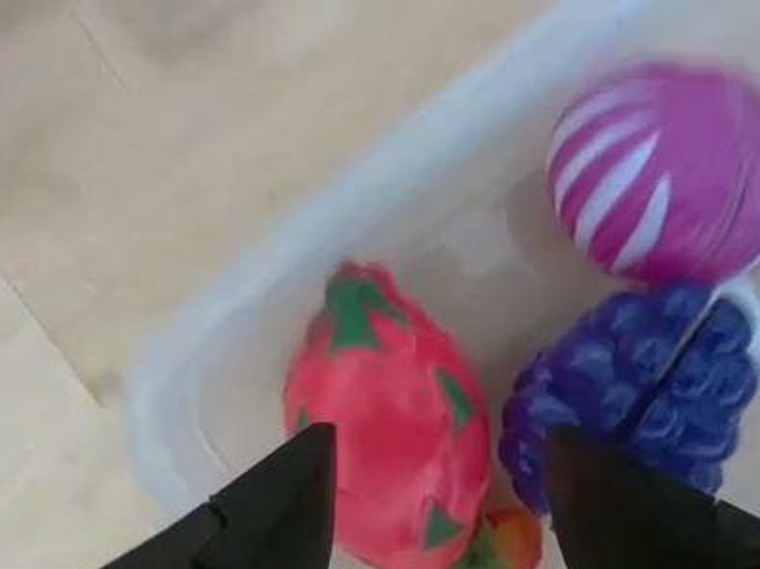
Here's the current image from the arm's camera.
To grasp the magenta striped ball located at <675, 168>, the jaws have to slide right.
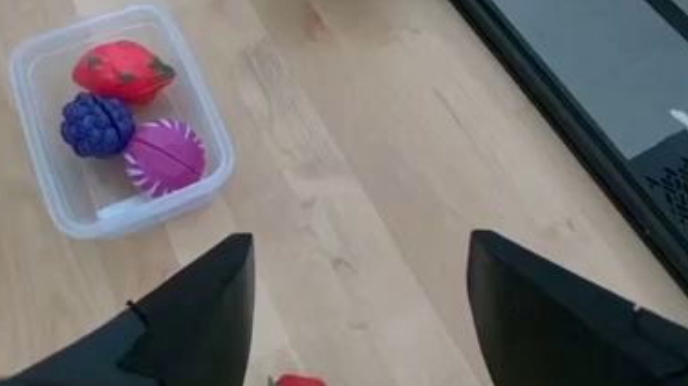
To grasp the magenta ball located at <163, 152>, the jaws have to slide left.
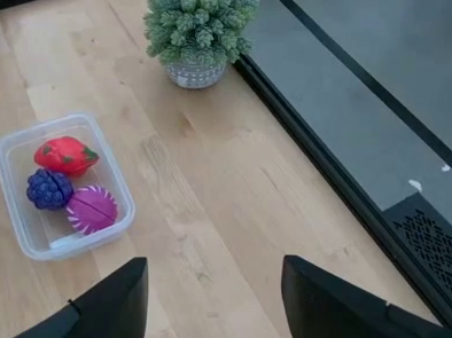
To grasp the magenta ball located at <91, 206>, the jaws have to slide left.
